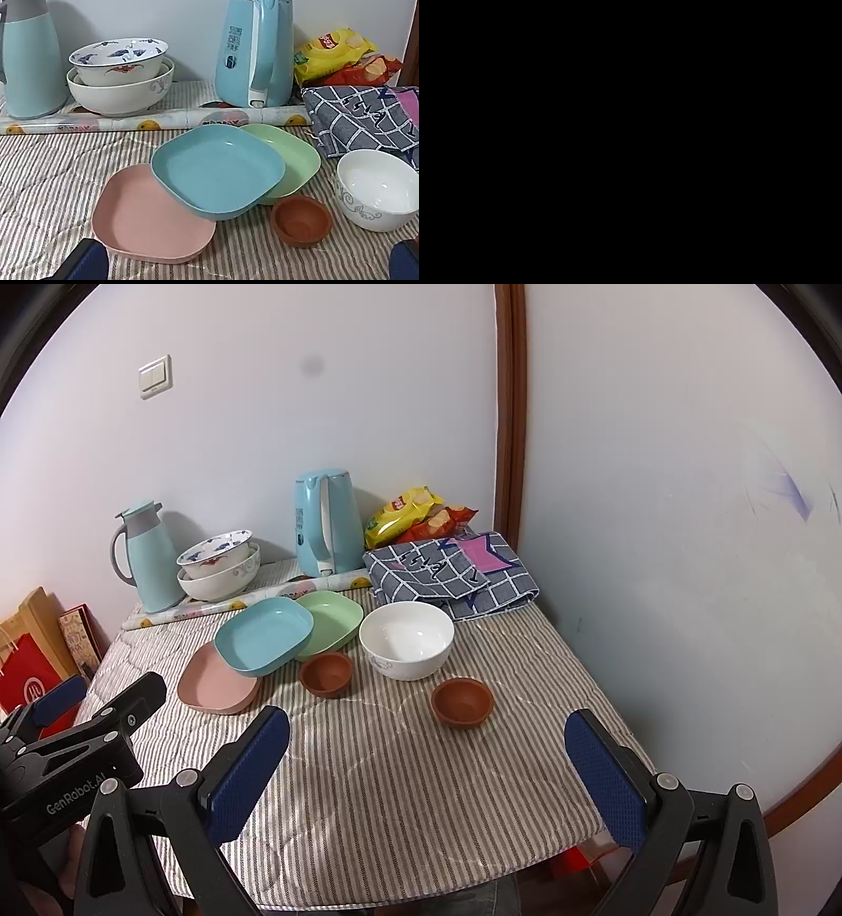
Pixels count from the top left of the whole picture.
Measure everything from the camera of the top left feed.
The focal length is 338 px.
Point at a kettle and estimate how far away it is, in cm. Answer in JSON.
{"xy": [255, 49], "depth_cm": 53.1}
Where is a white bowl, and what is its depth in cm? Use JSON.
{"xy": [380, 188], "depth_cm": 43.8}
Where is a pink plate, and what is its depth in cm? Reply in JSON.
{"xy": [151, 222], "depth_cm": 38.0}
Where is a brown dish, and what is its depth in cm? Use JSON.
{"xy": [301, 221], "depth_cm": 39.9}
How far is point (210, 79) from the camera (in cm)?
71.7
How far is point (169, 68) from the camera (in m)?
0.589
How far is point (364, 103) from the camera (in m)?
0.560
